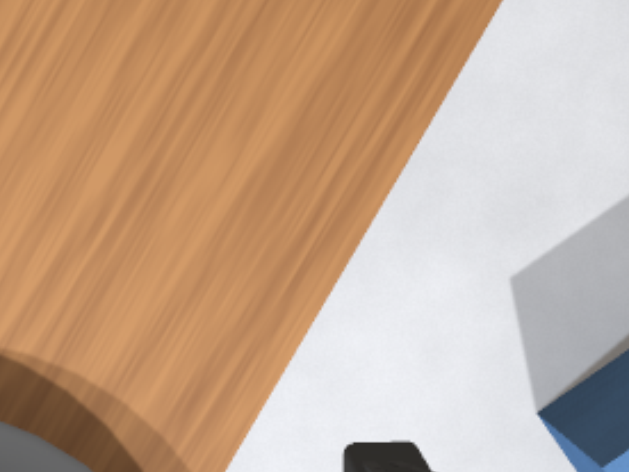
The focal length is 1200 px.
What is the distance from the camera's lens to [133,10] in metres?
0.329

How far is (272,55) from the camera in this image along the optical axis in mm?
337

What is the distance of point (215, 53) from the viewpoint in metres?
0.334

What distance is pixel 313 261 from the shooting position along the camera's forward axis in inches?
13.69

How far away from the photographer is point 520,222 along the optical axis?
0.358 m

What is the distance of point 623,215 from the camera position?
0.363 m

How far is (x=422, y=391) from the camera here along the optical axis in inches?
14.20

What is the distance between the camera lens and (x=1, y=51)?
1.063 feet
